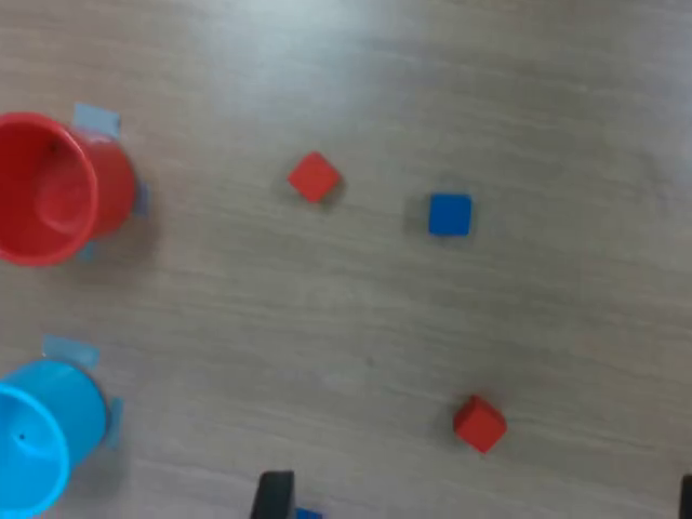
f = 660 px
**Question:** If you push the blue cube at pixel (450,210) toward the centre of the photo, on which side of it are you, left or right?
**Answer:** right

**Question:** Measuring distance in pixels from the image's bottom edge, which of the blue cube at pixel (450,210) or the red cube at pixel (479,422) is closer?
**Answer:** the red cube

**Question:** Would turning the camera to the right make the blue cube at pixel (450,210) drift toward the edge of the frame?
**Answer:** no

